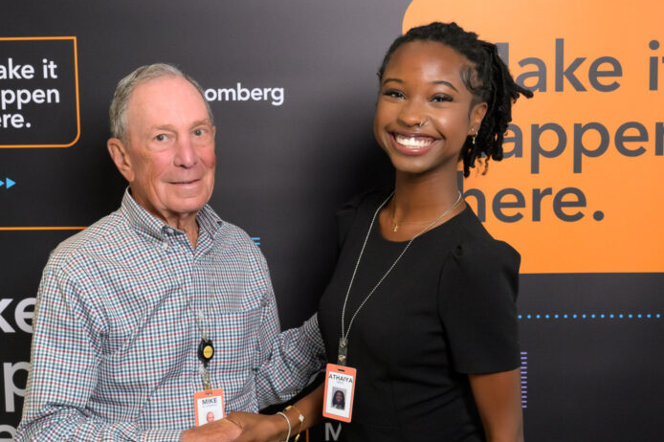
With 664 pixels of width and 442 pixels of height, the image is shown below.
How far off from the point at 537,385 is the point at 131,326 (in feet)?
3.89

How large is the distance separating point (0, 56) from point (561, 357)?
1.74 meters

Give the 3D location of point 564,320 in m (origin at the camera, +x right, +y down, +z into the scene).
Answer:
(0.65, 0.28, 1.96)

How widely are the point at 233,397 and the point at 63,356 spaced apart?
1.19 ft

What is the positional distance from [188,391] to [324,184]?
0.76 meters

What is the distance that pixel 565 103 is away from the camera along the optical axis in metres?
1.91

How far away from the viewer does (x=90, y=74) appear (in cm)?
191

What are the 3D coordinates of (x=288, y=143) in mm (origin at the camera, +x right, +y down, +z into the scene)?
(-120, -211, 1948)

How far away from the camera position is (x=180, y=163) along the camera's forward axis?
1.37m

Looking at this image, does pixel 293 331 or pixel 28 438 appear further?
pixel 293 331

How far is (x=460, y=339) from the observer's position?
1215 millimetres

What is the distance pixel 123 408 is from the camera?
1362mm

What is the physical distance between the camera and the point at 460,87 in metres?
1.31

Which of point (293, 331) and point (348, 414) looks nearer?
point (348, 414)

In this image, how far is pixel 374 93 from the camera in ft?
6.33

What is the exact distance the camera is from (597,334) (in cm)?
196

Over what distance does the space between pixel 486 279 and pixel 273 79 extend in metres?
0.96

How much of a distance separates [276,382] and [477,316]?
594mm

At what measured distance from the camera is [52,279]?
1.30 meters

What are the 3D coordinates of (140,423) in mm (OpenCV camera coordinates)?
(-374, 395, 1361)

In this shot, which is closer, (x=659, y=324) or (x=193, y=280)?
(x=193, y=280)
